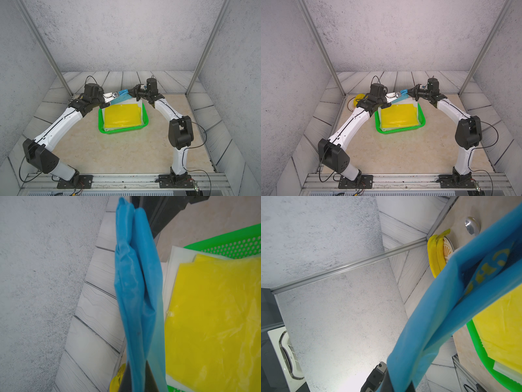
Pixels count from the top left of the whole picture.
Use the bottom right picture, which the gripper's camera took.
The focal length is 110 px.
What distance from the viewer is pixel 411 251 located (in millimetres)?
653

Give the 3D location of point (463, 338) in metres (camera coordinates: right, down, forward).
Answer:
(0.361, 0.208, 0.520)

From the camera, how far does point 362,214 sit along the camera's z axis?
36.5 cm

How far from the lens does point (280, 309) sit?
0.647 metres

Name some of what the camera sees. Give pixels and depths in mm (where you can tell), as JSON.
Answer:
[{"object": "banana", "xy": [434, 253], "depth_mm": 453}, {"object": "basket", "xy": [476, 341], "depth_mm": 277}, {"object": "small metal knob", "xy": [471, 225], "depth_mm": 310}, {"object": "blue raincoat", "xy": [438, 306]}]

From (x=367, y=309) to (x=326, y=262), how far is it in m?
0.305

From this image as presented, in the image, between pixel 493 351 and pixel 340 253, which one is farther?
pixel 340 253

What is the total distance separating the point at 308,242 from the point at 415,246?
1.620 ft

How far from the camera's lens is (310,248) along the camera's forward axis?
1.427 feet

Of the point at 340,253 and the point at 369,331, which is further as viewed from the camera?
the point at 369,331

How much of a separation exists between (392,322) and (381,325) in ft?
0.220

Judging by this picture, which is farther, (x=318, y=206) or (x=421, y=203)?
(x=421, y=203)

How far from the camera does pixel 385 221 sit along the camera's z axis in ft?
1.378

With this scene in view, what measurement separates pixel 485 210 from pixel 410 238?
35.5 centimetres

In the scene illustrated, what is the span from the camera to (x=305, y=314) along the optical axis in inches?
25.64

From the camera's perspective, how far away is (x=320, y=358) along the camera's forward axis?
2.122 ft

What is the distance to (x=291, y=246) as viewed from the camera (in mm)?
396

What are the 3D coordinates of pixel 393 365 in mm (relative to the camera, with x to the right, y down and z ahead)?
(1, 46, 73)
